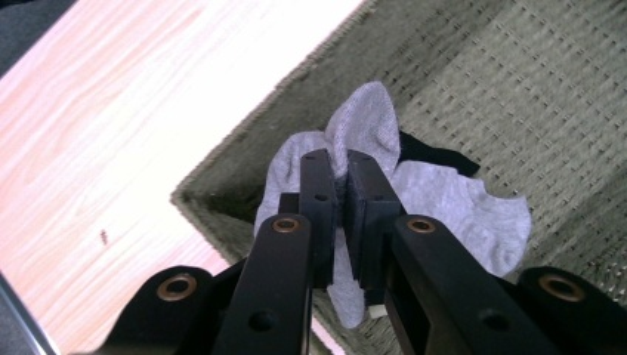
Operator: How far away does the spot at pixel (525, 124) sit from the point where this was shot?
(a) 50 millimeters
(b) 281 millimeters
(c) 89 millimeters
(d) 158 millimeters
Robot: (b)
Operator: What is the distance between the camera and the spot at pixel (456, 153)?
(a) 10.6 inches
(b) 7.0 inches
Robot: (a)
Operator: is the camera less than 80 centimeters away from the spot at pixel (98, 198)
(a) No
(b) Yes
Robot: (b)
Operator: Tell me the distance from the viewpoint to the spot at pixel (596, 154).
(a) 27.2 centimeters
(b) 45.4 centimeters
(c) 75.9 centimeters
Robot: (a)
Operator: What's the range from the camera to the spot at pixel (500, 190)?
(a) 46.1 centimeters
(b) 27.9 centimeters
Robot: (b)
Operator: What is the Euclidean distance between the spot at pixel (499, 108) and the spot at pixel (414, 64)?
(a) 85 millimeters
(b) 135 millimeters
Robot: (a)
